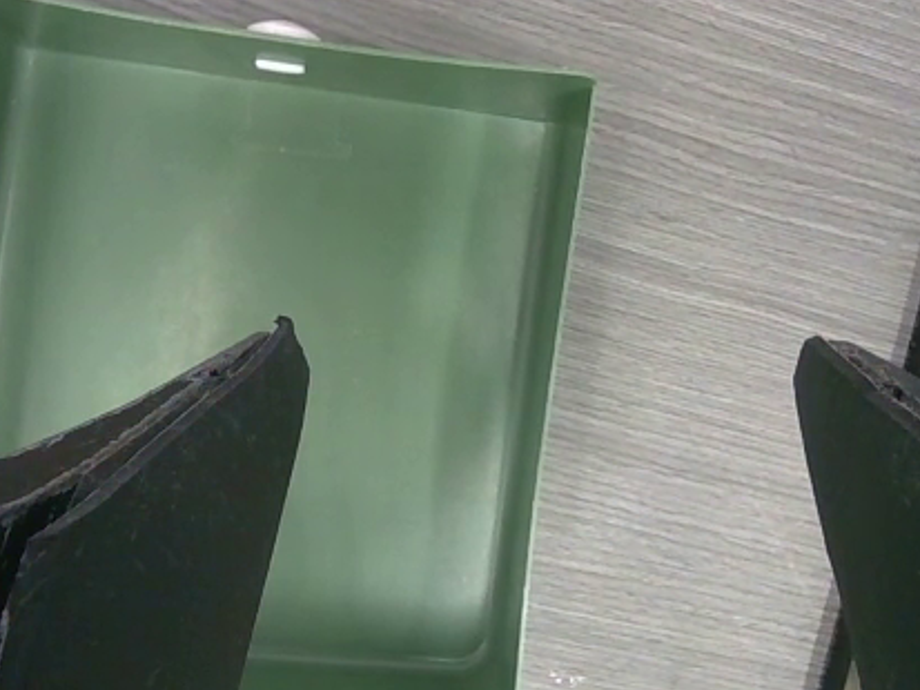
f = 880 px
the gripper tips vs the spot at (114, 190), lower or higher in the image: lower
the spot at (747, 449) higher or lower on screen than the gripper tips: lower
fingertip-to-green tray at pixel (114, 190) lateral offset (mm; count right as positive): -146
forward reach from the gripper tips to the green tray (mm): 118
